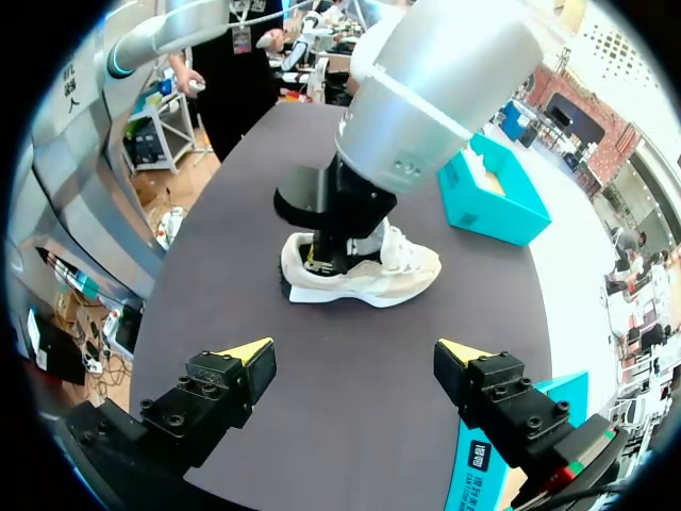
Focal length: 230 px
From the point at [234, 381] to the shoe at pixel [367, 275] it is 274 millimetres.
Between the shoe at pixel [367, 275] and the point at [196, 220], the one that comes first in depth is the shoe at pixel [367, 275].
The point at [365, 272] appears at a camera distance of 323 millimetres.
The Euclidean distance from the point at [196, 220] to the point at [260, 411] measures 422 millimetres.
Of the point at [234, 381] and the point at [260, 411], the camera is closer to the point at [234, 381].
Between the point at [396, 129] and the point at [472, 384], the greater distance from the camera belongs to the point at [396, 129].
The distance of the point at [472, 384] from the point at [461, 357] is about 19 millimetres.
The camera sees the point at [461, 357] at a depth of 86 millimetres.
